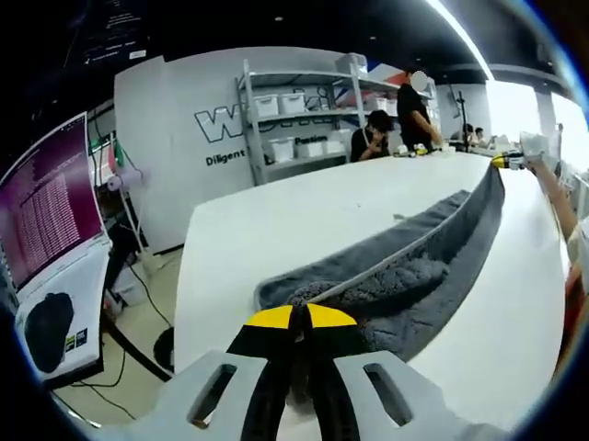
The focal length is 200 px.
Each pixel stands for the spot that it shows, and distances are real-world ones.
**Question:** Please estimate how far the point at (244, 359) lies from the point at (346, 99). Reply in plain English.
**Answer:** It comes to 360 centimetres.

**Question:** Who is nearer to the camera, the point at (269, 114) or the point at (346, 99)? Reply in plain English.
**Answer:** The point at (269, 114) is nearer.

**Question:** From the camera's point of view, is the point at (140, 294) more than 53 centimetres away?
**Answer:** yes

**Question:** In this picture, how far from the camera is the point at (244, 359)? Reply in plain English.
**Answer:** It's about 6 centimetres away.

